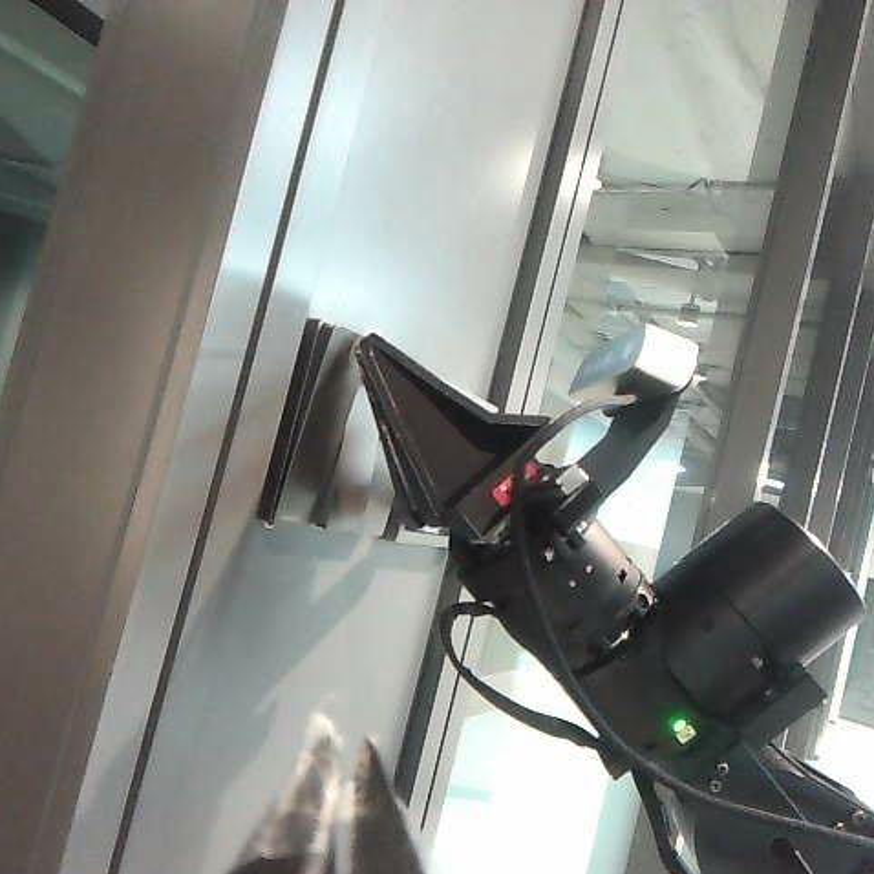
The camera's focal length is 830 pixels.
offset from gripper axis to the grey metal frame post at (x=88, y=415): Left by 9.8 centimeters / down by 4.1 centimeters.
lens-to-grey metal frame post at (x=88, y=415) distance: 26.2 centimeters.
